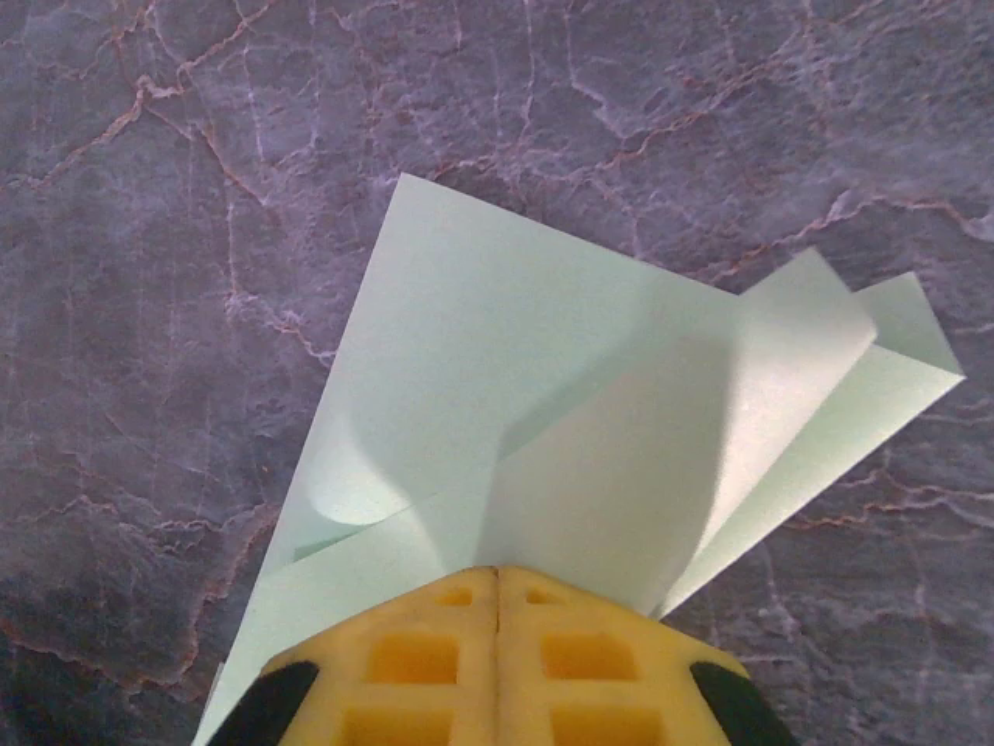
- jaw tips to the green paper located at (590, 389) forward along the tool axis (metres): 0.01
- vertical fingertip jog to the green paper located at (590, 389) in wrist frame (metres): up 0.03
